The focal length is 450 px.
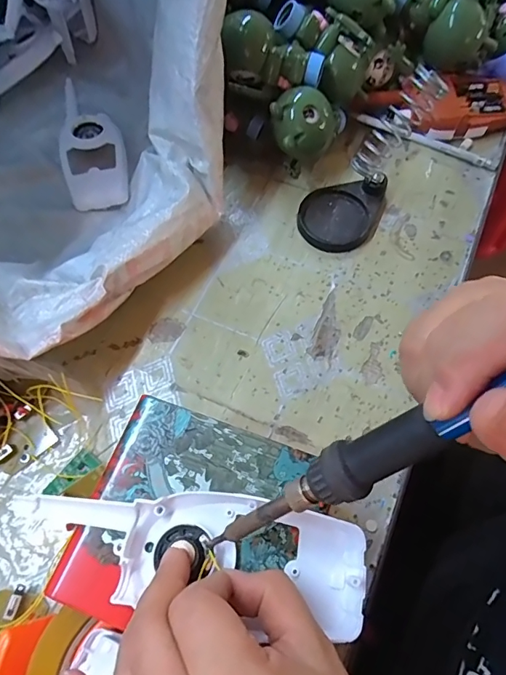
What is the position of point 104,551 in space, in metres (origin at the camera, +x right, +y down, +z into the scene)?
(-0.073, 0.105, 0.220)

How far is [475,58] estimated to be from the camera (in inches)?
17.49

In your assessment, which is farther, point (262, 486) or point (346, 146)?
point (346, 146)

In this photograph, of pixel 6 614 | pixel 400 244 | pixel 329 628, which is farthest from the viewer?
pixel 400 244

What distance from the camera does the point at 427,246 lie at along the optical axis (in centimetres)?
40.5

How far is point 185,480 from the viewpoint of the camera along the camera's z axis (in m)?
0.233

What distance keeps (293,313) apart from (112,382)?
0.512 ft

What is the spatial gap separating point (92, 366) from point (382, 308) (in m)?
0.243

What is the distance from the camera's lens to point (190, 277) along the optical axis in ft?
1.299

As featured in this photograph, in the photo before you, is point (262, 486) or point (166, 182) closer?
point (262, 486)

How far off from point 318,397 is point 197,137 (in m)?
0.216

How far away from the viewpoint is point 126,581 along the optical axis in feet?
0.673

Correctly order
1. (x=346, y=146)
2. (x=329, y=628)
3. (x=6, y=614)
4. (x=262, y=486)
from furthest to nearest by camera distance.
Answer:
(x=346, y=146)
(x=6, y=614)
(x=262, y=486)
(x=329, y=628)

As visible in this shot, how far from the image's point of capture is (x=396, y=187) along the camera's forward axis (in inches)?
17.22

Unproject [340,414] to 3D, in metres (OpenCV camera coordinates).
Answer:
(0.068, 0.059, 0.340)

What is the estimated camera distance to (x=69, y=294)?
334mm

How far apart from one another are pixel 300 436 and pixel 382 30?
1.240ft

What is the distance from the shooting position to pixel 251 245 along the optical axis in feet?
1.351

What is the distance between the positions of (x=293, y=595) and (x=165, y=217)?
270mm

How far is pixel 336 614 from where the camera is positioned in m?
0.199

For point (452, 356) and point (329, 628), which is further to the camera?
point (329, 628)

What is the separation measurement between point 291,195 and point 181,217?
0.430ft

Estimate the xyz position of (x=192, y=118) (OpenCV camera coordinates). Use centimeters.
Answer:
(-4.4, -15.9, 33.6)
